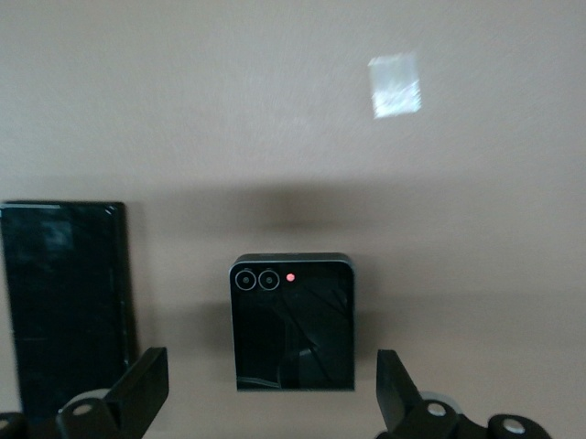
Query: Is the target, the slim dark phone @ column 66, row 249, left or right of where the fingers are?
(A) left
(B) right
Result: (A)
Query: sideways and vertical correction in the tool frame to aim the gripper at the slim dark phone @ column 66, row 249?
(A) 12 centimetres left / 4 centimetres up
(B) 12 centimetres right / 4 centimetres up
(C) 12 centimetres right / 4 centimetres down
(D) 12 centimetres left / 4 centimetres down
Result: (A)
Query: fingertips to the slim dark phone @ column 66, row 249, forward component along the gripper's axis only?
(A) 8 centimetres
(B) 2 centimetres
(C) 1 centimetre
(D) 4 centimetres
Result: (D)
